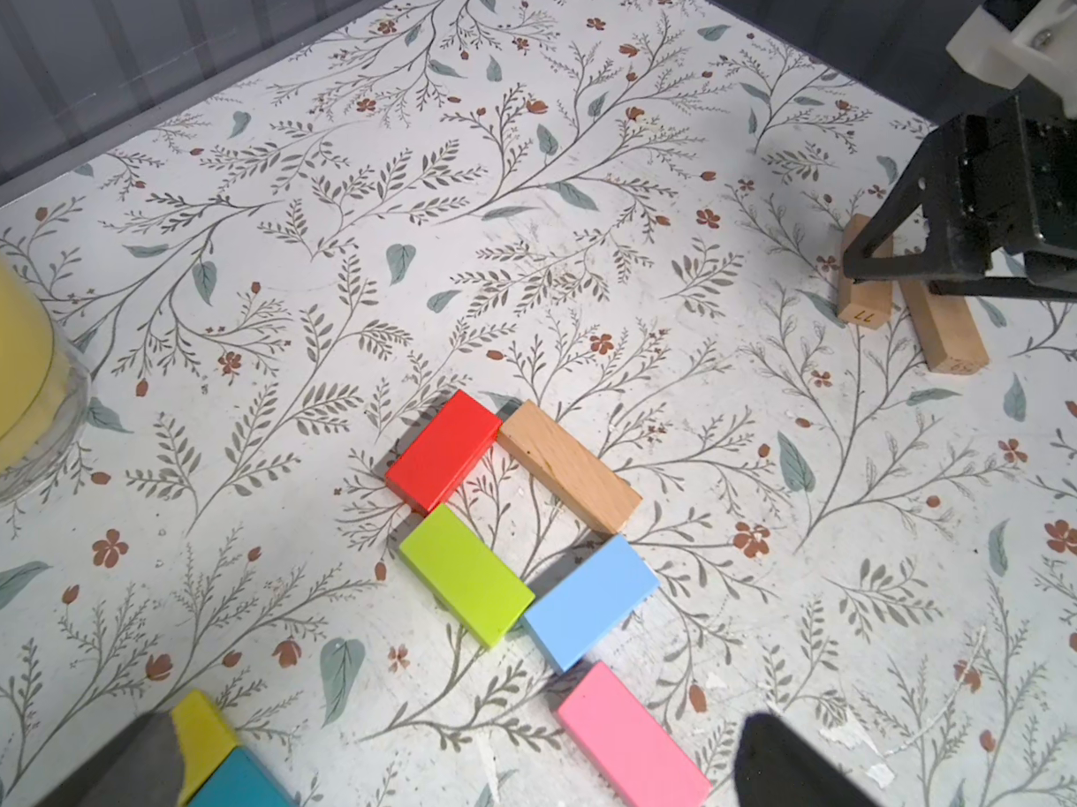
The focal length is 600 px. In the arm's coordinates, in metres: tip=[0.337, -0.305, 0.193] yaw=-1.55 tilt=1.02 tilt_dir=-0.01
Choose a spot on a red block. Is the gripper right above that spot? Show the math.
Red block: pixel (458, 437)
Spot straight below the gripper: (435, 770)
Gap right in the image ≈ 0.010 m
Gap up in the image ≈ 0.137 m
Image right, in the arm's axes = (cos(yaw), sin(yaw)) = (cos(-1.55), sin(-1.55)) = (0.021, -1.000)
Image up, in the arm's axes = (-sin(yaw), cos(yaw)) = (1.000, 0.021)
Move = gap right * image right + gap up * image up = 0.010 * (0.021, -1.000) + 0.137 * (1.000, 0.021) = (0.137, -0.007) m
Target = tip + move = (0.337, -0.305) + (0.137, -0.007) = (0.474, -0.312) m
Distance to move = sqrt(0.137^2 + (-0.007)^2) = 0.137 m
Lined up (within 0.02 m)? 0.137 >= 0.02, so no
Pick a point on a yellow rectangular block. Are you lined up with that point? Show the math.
Yellow rectangular block: pixel (204, 735)
Spot straight below the gripper: (435, 770)
Gap right in the image ≈ -0.094 m
Gap up in the image ≈ 0.011 m
Image right, in the arm's axes = (cos(yaw), sin(yaw)) = (cos(-1.55), sin(-1.55)) = (0.021, -1.000)
Image up, in the arm's axes = (-sin(yaw), cos(yaw)) = (1.000, 0.021)
Move = gap right * image right + gap up * image up = -0.094 * (0.021, -1.000) + 0.011 * (1.000, 0.021) = (0.009, 0.094) m
Target = tip + move = (0.337, -0.305) + (0.009, 0.094) = (0.346, -0.211) m
Distance to move = sqrt(0.009^2 + 0.094^2) = 0.094 m
Lined up (within 0.02 m)? 0.094 >= 0.02, so no
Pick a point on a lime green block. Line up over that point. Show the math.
Lime green block: pixel (446, 554)
Spot straight below the gripper: (435, 770)
Gap right in the image ≈ 0.004 m
Gap up in the image ≈ 0.080 m
Image right, in the arm's axes = (cos(yaw), sin(yaw)) = (cos(-1.55), sin(-1.55)) = (0.021, -1.000)
Image up, in the arm's axes = (-sin(yaw), cos(yaw)) = (1.000, 0.021)
Move = gap right * image right + gap up * image up = 0.004 * (0.021, -1.000) + 0.080 * (1.000, 0.021) = (0.080, -0.002) m
Target = tip + move = (0.337, -0.305) + (0.080, -0.002) = (0.417, -0.307) m
Distance to move = sqrt(0.080^2 + (-0.002)^2) = 0.080 m
Lined up before the move (within 0.02 m)? 0.080 >= 0.02, so no
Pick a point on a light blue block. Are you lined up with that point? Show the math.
Light blue block: pixel (581, 610)
Spot straight below the gripper: (435, 770)
Gap right in the image ≈ 0.064 m
Gap up in the image ≈ 0.057 m
Image right, in the arm's axes = (cos(yaw), sin(yaw)) = (cos(-1.55), sin(-1.55)) = (0.021, -1.000)
Image up, in the arm's axes = (-sin(yaw), cos(yaw)) = (1.000, 0.021)
Move = gap right * image right + gap up * image up = 0.064 * (0.021, -1.000) + 0.057 * (1.000, 0.021) = (0.058, -0.063) m
Target = tip + move = (0.337, -0.305) + (0.058, -0.063) = (0.395, -0.368) m
Distance to move = sqrt(0.058^2 + (-0.063)^2) = 0.086 m
Lined up (within 0.02 m)? 0.086 >= 0.02, so no
